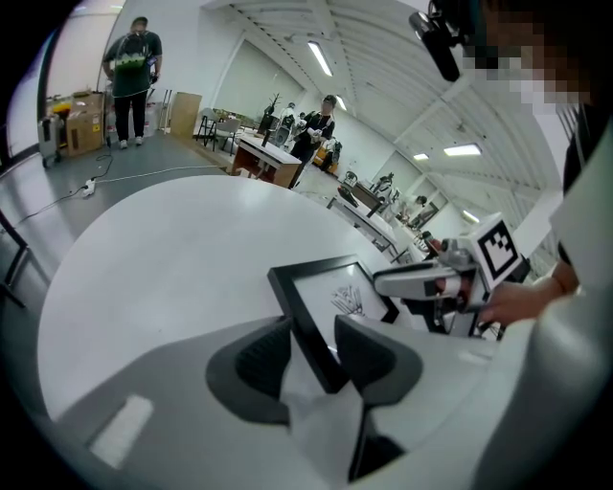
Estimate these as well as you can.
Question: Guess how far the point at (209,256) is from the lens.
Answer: ~120 millimetres

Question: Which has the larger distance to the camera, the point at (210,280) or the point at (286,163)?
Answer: the point at (286,163)

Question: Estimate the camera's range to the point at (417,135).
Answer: ~2773 millimetres

